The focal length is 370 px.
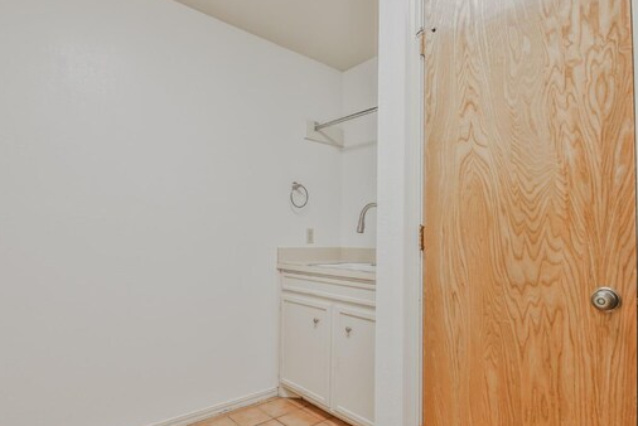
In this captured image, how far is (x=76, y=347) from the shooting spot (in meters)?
1.86

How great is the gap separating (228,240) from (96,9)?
1.50 metres

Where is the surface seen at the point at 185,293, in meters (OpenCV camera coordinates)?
(-0.83, 0.50, 2.26)

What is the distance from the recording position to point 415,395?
4.72ft

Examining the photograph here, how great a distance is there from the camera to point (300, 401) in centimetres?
254

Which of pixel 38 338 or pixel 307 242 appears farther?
pixel 307 242

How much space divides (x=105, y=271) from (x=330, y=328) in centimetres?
133

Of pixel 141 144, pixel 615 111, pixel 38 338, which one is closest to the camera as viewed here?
pixel 615 111

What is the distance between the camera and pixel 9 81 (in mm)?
1750

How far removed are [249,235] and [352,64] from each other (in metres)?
1.69

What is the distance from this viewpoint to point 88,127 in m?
1.96

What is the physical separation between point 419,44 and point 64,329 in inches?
84.8

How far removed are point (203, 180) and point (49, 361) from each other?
4.16ft

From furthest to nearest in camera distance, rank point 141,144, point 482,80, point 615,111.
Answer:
point 141,144
point 482,80
point 615,111

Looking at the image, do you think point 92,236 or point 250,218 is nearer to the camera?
point 92,236

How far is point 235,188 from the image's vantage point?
99.1 inches

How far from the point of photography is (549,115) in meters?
1.16

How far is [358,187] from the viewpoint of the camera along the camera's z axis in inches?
121

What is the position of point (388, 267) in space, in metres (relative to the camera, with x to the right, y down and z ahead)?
(0.29, 0.23, 1.55)

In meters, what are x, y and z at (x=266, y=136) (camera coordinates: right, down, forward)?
(-0.39, -0.56, 2.70)

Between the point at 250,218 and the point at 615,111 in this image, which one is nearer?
the point at 615,111

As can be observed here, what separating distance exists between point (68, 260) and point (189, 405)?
113 centimetres

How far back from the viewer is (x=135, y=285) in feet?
6.80
